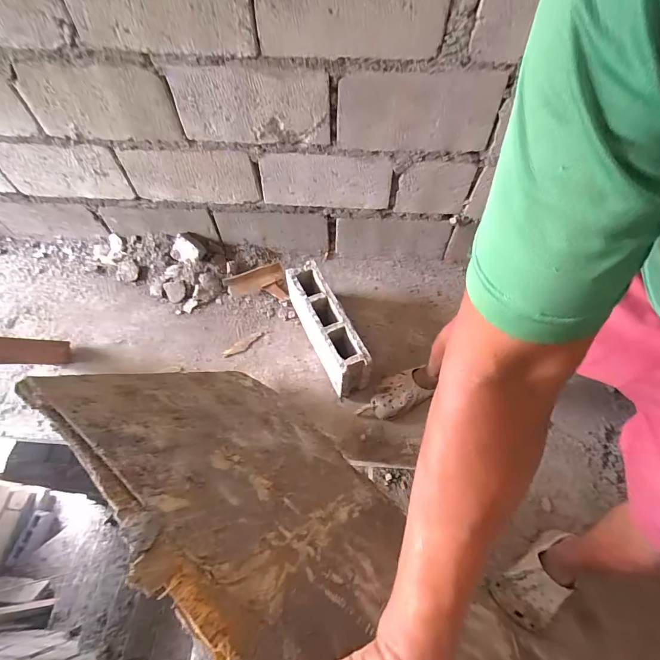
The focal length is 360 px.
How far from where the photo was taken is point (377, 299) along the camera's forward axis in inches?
55.48

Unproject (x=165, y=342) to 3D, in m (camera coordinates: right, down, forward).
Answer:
(-0.595, 0.044, 1.306)

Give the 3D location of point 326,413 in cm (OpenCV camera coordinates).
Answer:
(-1.1, 26.8, 116.7)

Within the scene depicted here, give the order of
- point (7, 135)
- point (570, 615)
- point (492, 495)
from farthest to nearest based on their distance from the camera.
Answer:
1. point (7, 135)
2. point (570, 615)
3. point (492, 495)

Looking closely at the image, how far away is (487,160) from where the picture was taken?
1.073 m

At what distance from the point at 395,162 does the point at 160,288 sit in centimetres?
99.5

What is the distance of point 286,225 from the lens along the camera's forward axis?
1367 millimetres

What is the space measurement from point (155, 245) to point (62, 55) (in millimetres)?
654

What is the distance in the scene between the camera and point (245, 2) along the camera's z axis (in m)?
0.789

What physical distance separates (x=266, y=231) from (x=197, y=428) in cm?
88.9

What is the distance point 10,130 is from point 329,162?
100.7cm

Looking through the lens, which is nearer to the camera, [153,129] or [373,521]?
[373,521]

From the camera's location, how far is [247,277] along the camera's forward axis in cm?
140.1

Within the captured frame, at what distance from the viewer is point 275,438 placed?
0.899 meters

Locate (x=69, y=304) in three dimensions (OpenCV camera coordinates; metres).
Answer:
(-1.034, -0.101, 1.439)

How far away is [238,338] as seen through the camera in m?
1.334

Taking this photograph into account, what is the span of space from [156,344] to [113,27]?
895 mm

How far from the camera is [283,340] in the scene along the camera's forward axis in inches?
51.85

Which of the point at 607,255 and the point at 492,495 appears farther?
the point at 492,495

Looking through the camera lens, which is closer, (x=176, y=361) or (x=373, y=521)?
(x=373, y=521)

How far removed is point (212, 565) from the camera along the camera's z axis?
0.461 metres

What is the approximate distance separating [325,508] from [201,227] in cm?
112.5

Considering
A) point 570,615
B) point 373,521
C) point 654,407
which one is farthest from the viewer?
point 570,615
